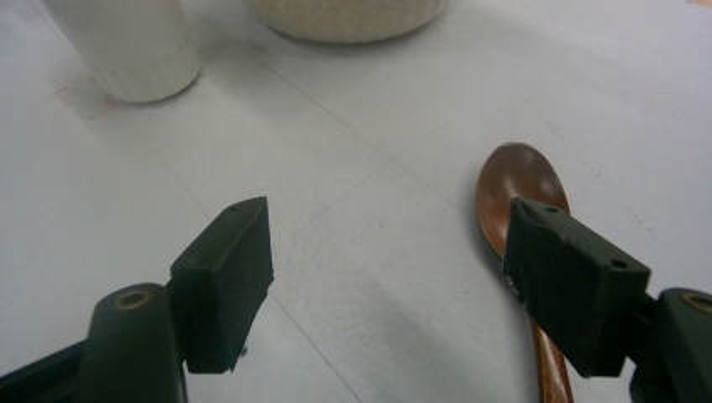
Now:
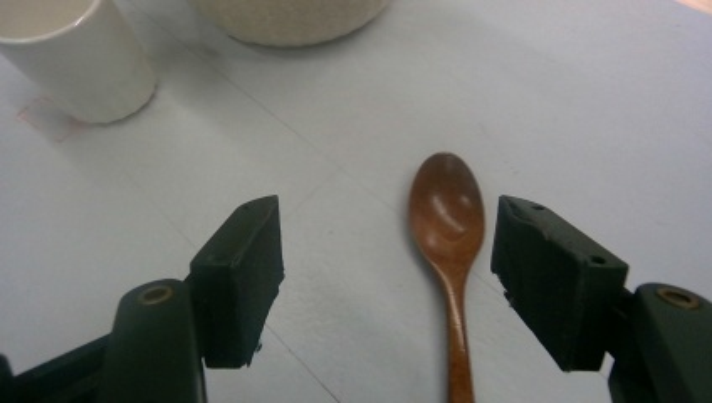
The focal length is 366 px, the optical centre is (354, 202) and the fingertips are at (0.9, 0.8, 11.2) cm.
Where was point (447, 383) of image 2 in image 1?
out of view
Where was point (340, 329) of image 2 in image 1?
[391, 340]
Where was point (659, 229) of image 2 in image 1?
out of view
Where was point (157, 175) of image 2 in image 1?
[188, 156]
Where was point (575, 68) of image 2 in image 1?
[650, 77]
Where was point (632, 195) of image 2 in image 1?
out of view
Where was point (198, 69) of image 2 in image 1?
[244, 62]
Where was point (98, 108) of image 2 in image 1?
[136, 83]
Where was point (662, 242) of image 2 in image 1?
out of view
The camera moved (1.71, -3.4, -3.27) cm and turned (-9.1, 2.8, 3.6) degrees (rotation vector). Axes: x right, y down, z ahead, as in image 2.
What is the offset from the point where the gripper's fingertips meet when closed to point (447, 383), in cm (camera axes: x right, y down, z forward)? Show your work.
Match in image 1: out of view, so can't triangulate
Estimated depth ≈ 17.1 cm
Right of the camera ≈ 4.4 cm
Down from the camera ≈ 8.6 cm
From the fingertips = (right, down, depth) - fingertips = (4.4, 8.6, 17.1) - (0.9, 0.8, 11.2) = (3.5, 7.8, 5.9) cm
If I closed now, would that point be between the fingertips? no
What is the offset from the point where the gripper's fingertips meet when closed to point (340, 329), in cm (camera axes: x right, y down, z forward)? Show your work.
Match in image 1: (391, 340)
Lens distortion: small
Corrected for the turn = (391, 340) rotated by (9.1, -2.8, -3.6) degrees = (378, 275)
Parallax in y = 275 - 329 = -54 px
Pixels from centre = 275 - 202 = 73 px
Depth = (focal length × move down - pixels from centre × move ahead) / parallax = (366 × (-3.4) - 73 × (-3.27)) / (-54) = (-1244.4 - (-238.71)) / (-54) = -1005.69 / (-54) = 18.6 cm
Right of the camera = (x - centre x) × depth / focal length = (340 - 354) × 18.6 / 366 = -0.7 cm
Down from the camera = (y - centre y) × depth / focal length = (329 - 202) × 18.6 / 366 = 6.5 cm
From the fingertips = (right, down, depth) - fingertips = (-0.7, 6.5, 18.6) - (0.9, 0.8, 11.2) = (-1.6, 5.7, 7.4) cm
If I closed now, would that point be between the fingertips? no
